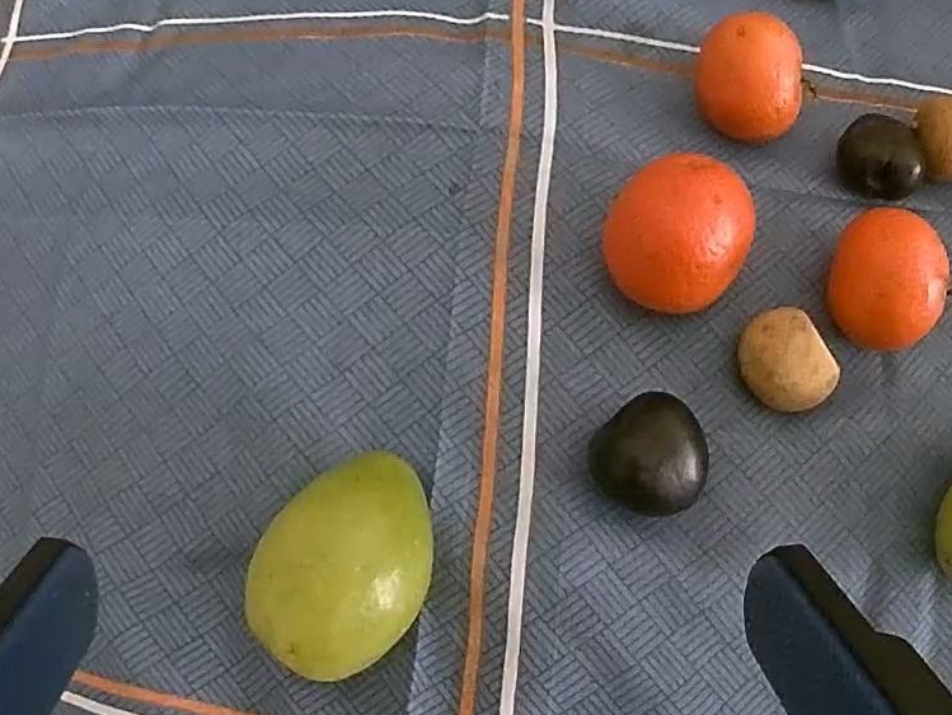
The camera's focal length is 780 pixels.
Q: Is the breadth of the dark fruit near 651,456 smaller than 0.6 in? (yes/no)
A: no
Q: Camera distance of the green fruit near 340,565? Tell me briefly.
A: Estimated at 6.0 in.
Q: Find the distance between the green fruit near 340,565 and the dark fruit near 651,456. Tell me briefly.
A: 2.8 in
